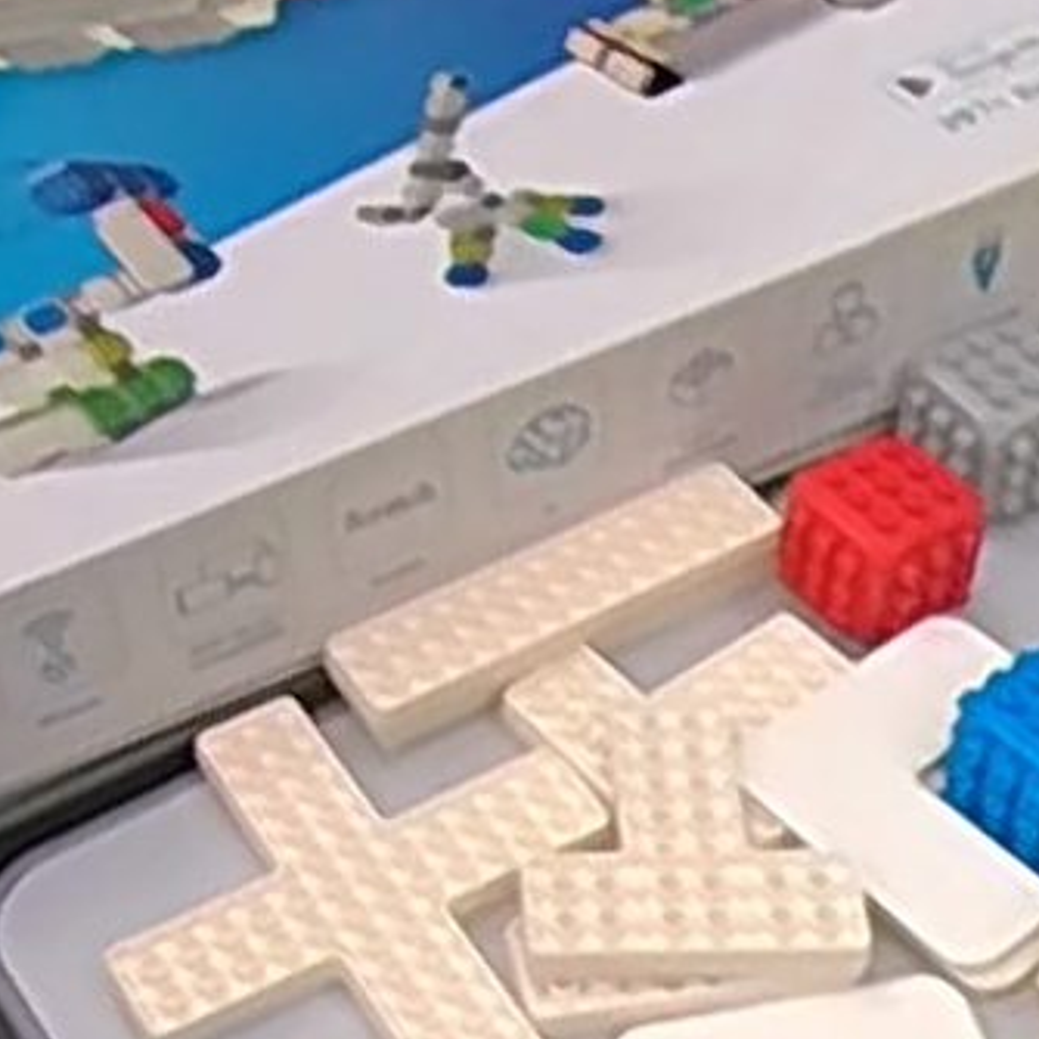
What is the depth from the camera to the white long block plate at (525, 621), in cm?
49.8
